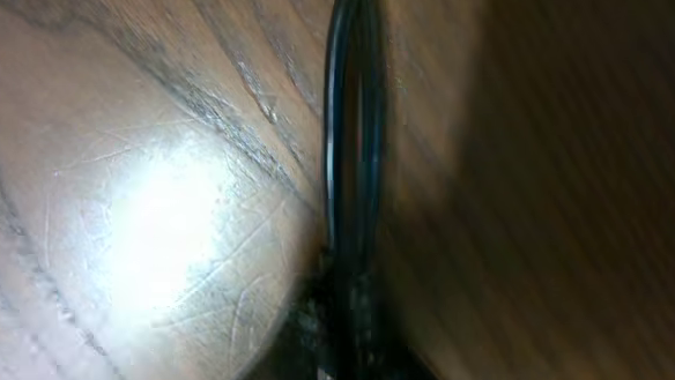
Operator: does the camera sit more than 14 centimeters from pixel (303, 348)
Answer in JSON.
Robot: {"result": false}
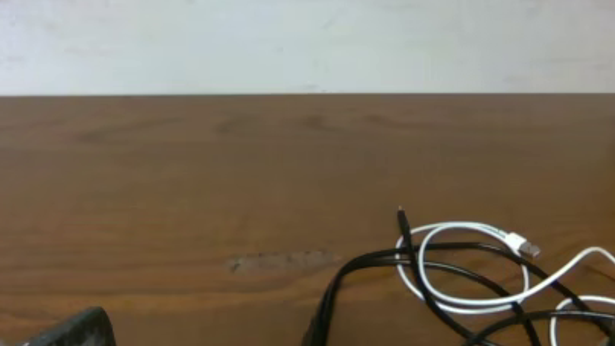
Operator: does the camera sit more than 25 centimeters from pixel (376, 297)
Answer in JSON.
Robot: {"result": true}
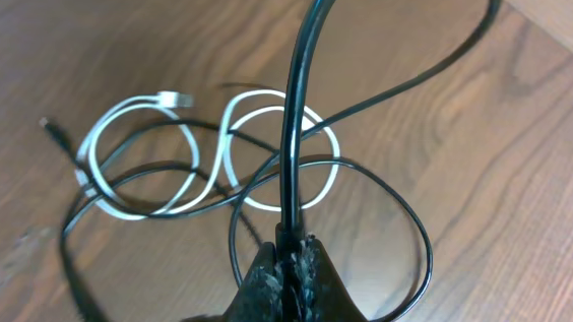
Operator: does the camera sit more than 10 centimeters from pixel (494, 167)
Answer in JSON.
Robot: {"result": true}
